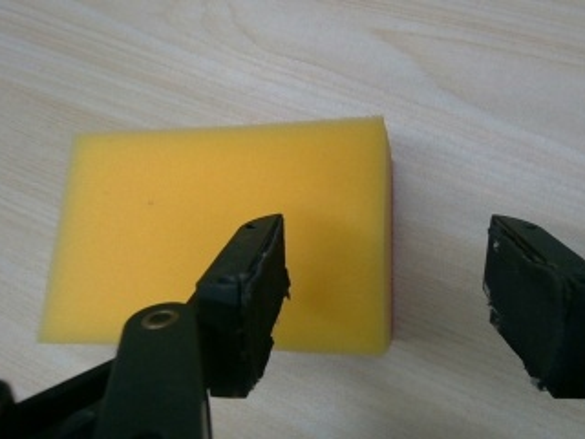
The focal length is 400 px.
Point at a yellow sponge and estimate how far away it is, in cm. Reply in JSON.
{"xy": [169, 187], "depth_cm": 12.6}
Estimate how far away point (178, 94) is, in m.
0.17
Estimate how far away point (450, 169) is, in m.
0.15
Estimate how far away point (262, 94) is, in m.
0.16
